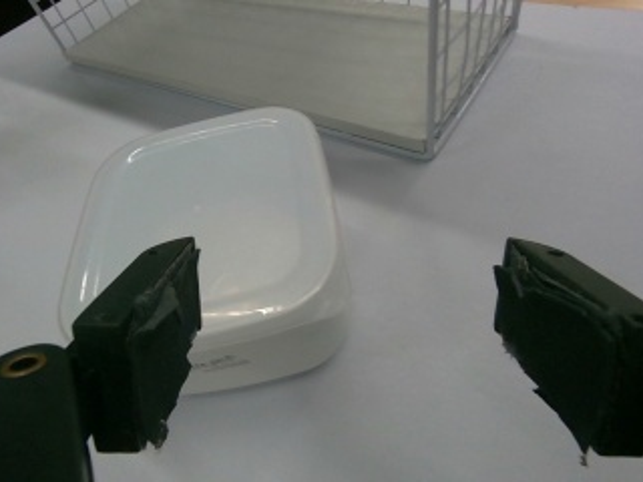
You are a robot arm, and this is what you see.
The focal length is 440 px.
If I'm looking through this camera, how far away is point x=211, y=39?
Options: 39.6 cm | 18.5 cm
39.6 cm
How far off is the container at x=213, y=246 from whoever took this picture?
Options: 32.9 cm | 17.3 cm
17.3 cm
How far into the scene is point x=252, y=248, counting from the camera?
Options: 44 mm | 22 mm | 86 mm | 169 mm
169 mm
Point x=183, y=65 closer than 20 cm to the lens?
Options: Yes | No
No
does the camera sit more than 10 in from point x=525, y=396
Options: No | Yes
No
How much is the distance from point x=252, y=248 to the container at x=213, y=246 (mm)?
16 mm
